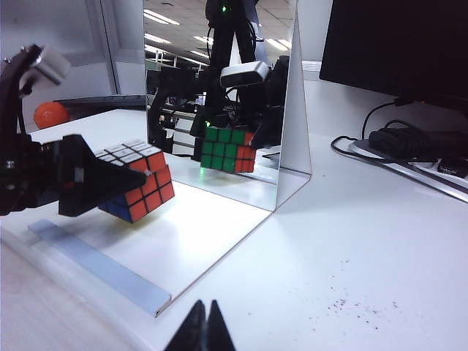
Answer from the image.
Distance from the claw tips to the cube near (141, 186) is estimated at 214 mm.
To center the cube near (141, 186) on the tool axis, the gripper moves 80 mm left and 81 mm down.
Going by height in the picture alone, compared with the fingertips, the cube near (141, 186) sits higher.
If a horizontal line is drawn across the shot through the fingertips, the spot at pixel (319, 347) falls below it.
